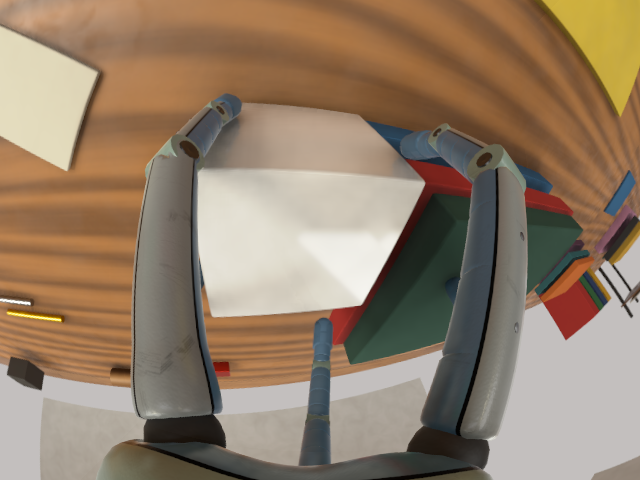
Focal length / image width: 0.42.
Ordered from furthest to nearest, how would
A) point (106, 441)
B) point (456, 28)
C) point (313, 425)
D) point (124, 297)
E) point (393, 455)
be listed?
point (106, 441), point (124, 297), point (456, 28), point (313, 425), point (393, 455)

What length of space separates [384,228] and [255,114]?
103mm

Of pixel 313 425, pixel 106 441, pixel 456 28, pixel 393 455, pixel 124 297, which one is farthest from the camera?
pixel 106 441

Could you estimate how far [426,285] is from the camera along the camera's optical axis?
0.574 feet

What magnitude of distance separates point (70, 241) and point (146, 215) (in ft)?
0.869

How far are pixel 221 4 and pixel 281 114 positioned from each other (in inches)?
3.44

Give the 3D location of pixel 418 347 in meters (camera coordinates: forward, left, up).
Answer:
(0.287, -0.117, -0.127)

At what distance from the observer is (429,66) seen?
17.2 cm

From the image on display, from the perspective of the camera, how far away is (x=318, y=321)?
20.4 centimetres

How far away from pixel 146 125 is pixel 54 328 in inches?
16.65

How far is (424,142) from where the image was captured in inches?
4.52

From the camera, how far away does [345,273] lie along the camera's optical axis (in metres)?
0.163

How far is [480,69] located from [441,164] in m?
0.102

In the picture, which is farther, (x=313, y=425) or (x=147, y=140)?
(x=147, y=140)

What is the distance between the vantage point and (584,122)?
0.239m

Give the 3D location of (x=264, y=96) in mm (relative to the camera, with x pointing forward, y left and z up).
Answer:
(168, 39, 100)

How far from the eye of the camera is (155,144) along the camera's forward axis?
16.8 cm

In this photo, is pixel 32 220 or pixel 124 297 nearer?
pixel 32 220

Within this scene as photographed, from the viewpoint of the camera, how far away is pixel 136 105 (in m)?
0.143

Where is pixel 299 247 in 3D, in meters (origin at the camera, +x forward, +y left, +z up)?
(0.137, 0.010, -0.004)

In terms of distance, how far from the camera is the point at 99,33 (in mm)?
96

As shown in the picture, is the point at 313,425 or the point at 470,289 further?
the point at 313,425

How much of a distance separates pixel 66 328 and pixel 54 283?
0.138 metres
